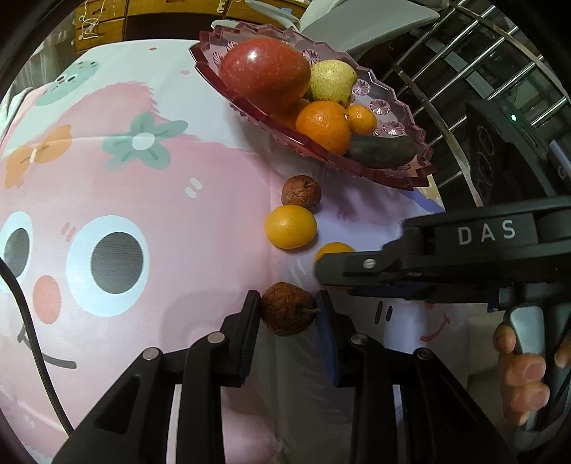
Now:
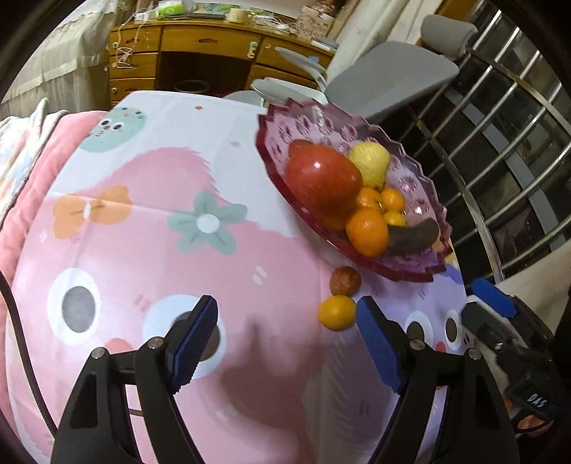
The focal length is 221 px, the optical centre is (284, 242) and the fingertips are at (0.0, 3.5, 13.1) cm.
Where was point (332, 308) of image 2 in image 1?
[280, 219]
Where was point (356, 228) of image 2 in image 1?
[306, 120]
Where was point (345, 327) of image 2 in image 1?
[301, 247]
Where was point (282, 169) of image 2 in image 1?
[218, 66]
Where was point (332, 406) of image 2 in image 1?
[292, 356]
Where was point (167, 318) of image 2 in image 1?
[91, 243]
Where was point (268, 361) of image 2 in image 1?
[201, 291]
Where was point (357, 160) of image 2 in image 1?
[316, 74]
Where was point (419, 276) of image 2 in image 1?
[394, 180]
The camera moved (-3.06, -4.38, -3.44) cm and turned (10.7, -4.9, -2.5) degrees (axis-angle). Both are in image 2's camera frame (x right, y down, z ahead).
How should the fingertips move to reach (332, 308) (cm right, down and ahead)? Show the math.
In image 1: (280, 219)
Lens distortion: too large to triangulate
Estimated depth ≈ 17.7 cm
Right of the camera ≈ 4.0 cm
Down from the camera ≈ 5.6 cm
Offset = (right, down, depth) − fingertips = (4.0, 5.6, 17.7) − (0.0, 3.5, 13.1) = (4.0, 2.1, 4.6) cm
Would closing now pinch that exact spot? no
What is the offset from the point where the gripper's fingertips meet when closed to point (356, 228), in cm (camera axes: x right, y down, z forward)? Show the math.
In image 1: (306, 120)
Lens distortion: too large to triangulate
Estimated depth ≈ 17.9 cm
Right of the camera ≈ 6.1 cm
Down from the camera ≈ -1.2 cm
Offset = (right, down, depth) − fingertips = (6.1, -1.2, 17.9) − (0.0, 3.5, 13.1) = (6.1, -4.7, 4.8) cm
Would closing now pinch that exact spot? no
